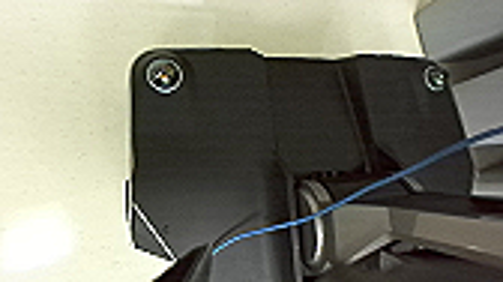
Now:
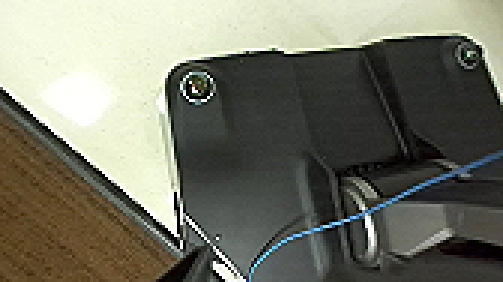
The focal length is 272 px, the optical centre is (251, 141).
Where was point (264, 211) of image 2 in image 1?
[218, 207]
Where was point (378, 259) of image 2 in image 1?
[325, 265]
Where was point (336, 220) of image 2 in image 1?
[289, 220]
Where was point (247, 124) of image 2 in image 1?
[211, 119]
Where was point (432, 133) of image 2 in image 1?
[394, 147]
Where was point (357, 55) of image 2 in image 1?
[331, 66]
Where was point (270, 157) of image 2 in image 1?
[231, 154]
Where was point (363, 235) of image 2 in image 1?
[312, 238]
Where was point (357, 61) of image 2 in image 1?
[331, 72]
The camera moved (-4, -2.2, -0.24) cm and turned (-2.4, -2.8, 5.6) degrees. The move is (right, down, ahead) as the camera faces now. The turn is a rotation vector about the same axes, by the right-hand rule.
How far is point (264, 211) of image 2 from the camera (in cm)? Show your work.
Same point in image 1: (218, 207)
Lens distortion: small
Corrected for the turn = (218, 207) rotated by (2.4, 2.8, -5.6) degrees = (238, 197)
Shift in x = 238 - 264 = -26 px
Pixels from centre = 238 - 251 = -13 px
Depth = (focal length * move right - pixels from centre * move ahead) / shift = (272 * (-4) - (-13) * (-0.24)) / (-26) = (-1088 - 3.12) / (-26) = -1091.12 / (-26) = 42.0 cm
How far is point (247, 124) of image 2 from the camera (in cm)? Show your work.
Same point in image 1: (211, 119)
Lens distortion: small
Corrected for the turn = (211, 119) rotated by (2.4, 2.8, -5.6) degrees = (222, 111)
Shift in x = 222 - 247 = -25 px
Pixels from centre = 222 - 251 = -29 px
Depth = (focal length * move right - pixels from centre * move ahead) / shift = (272 * (-4) - (-29) * (-0.24)) / (-25) = (-1088 - 6.96) / (-25) = -1094.96 / (-25) = 43.8 cm
